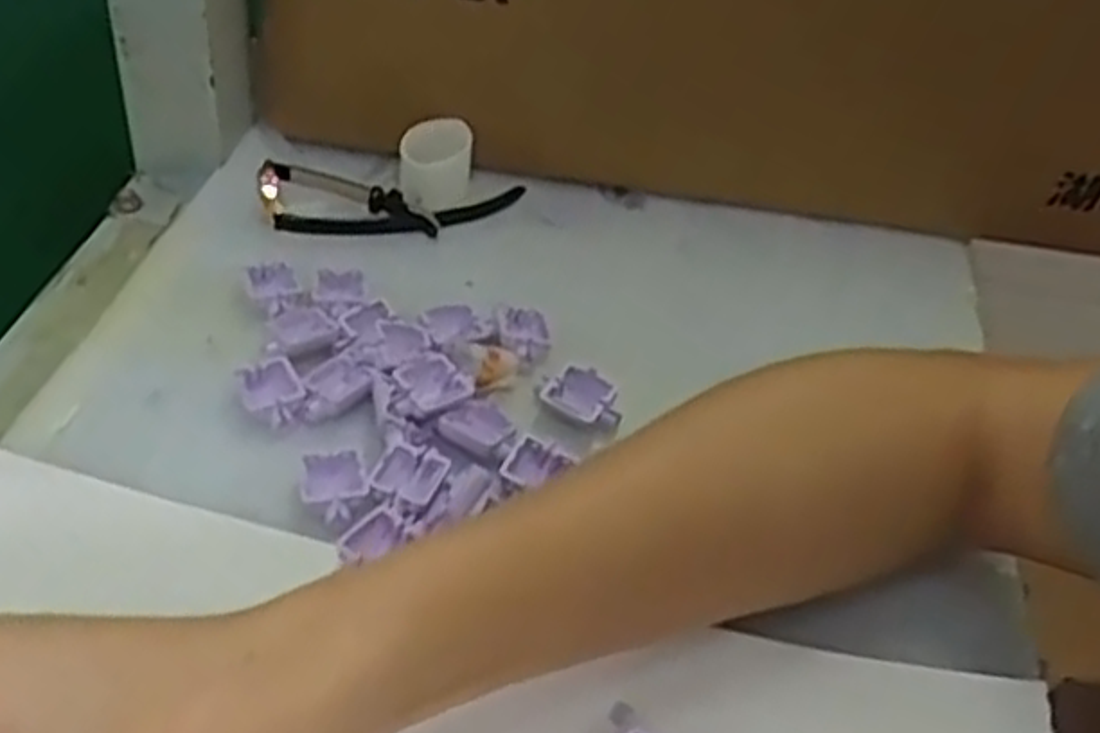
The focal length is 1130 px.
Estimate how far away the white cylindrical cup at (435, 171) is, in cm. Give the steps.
Edge pixels: (435, 118), (435, 211)
Real size ≈ 3.8 cm
Apparent size = 211 − 118 = 93 px
Distance = focal length × real size / apparent size = 1130 × 3.8 / 93 = 46.2 cm
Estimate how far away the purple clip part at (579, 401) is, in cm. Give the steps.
Edge pixels: (537, 396), (618, 396)
Real size ≈ 2.6 cm
Apparent size = 618 − 537 = 81 px
Distance = focal length × real size / apparent size = 1130 × 2.6 / 81 = 36.3 cm
